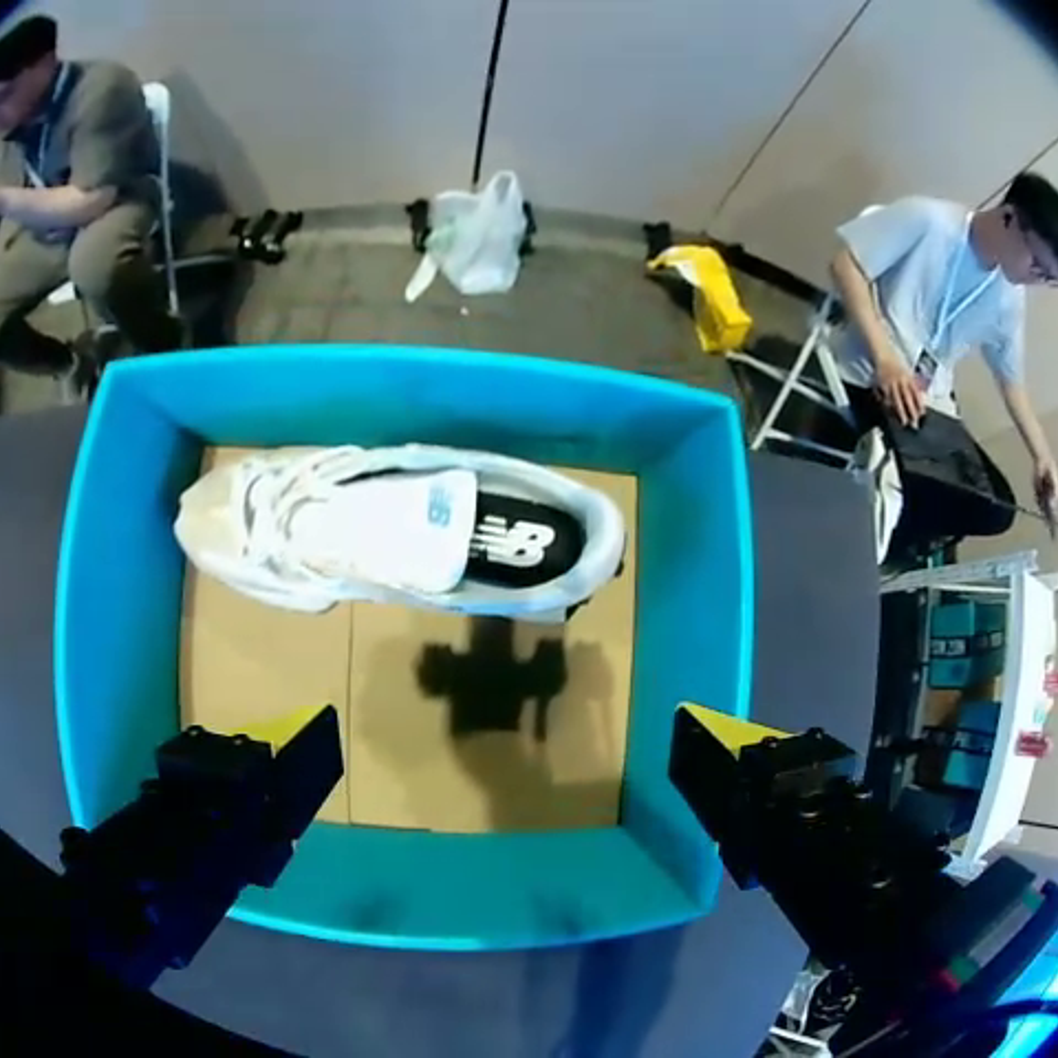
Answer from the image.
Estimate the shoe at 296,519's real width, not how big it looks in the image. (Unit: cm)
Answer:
~8.1 centimetres.
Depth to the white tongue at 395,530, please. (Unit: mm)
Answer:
~234 millimetres.
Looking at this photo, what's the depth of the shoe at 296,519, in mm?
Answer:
~236 millimetres.
